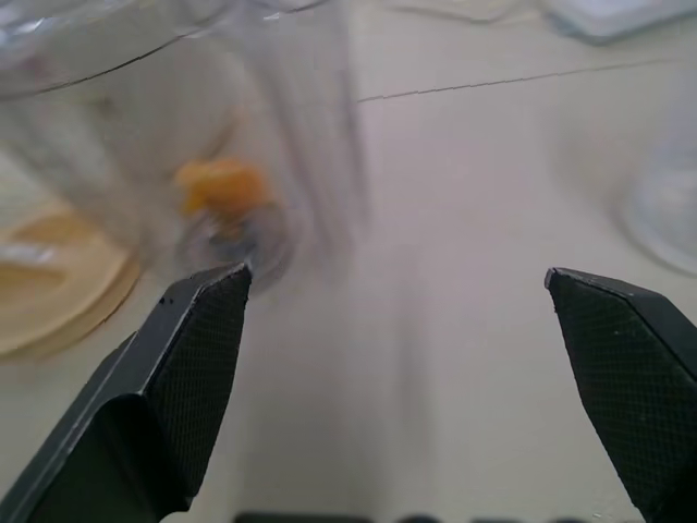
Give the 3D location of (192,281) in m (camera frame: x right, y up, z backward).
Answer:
(-0.028, -0.004, -0.081)

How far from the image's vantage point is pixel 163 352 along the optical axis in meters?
0.062

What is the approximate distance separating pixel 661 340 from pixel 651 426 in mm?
14

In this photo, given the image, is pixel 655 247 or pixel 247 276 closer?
pixel 247 276

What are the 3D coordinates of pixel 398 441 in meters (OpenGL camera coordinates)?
(0.025, -0.083, -0.198)

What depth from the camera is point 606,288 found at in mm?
79

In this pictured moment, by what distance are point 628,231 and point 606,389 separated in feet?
0.703

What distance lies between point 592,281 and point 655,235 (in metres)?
0.210

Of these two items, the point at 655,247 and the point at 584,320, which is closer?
the point at 584,320

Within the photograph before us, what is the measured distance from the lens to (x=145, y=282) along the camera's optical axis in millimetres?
281

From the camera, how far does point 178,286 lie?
7.8cm

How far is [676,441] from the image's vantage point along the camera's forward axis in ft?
0.201

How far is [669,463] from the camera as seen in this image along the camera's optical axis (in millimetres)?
62

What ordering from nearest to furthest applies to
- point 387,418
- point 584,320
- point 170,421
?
point 170,421 → point 584,320 → point 387,418

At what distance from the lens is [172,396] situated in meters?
0.063

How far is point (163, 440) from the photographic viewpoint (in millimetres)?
61

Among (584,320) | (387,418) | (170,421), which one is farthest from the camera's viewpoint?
(387,418)

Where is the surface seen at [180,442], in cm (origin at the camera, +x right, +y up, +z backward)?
(-2.4, -2.7, -6.4)

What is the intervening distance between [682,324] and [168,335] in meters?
0.080

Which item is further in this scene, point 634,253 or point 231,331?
point 634,253

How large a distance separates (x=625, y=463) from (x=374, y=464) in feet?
0.458

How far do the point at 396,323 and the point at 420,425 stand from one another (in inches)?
2.16

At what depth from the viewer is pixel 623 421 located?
0.073 meters
